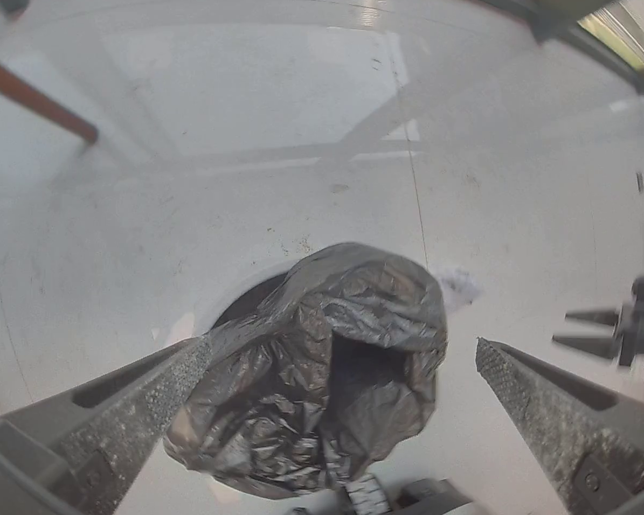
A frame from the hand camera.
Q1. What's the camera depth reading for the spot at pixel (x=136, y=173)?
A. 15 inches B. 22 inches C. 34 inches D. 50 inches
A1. A

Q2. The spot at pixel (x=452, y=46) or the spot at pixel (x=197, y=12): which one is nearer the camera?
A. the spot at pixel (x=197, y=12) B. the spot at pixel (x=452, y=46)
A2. A

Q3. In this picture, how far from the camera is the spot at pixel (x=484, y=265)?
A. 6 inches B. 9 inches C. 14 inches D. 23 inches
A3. D

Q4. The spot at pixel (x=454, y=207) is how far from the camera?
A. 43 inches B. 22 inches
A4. B

